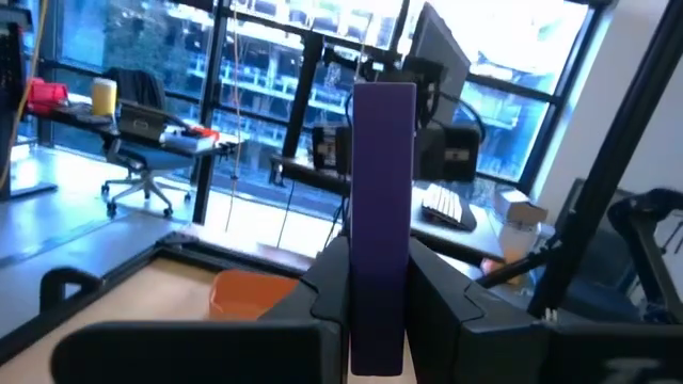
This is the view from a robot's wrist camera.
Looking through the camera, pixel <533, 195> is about 330.2 centimetres away.
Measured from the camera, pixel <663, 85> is 52.3 centimetres away.
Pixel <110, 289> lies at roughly 53.7 centimetres from the camera.
